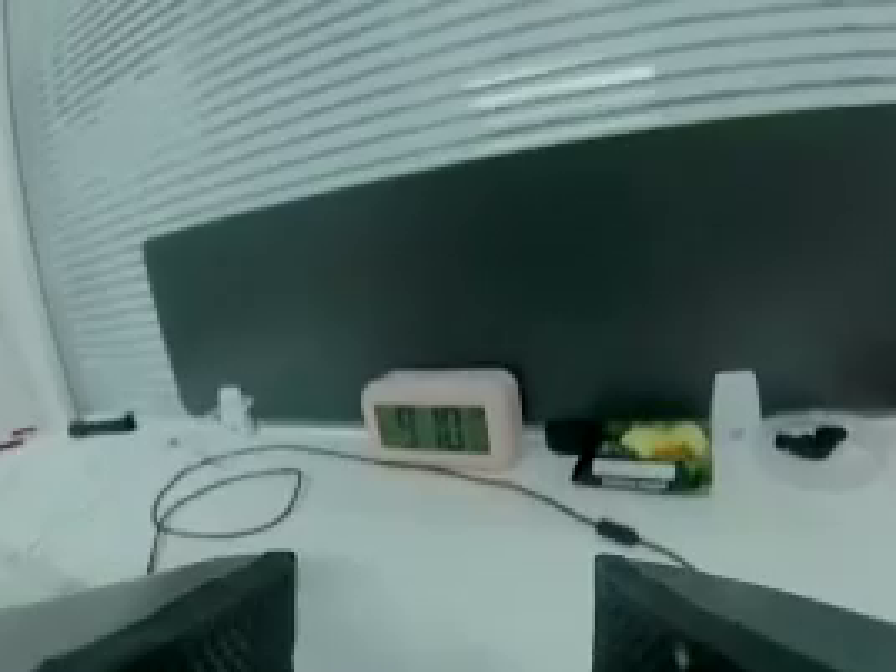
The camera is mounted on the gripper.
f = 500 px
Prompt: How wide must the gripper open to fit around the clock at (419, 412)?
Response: 7.9 centimeters

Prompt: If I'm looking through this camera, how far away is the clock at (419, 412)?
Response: 42.6 centimeters

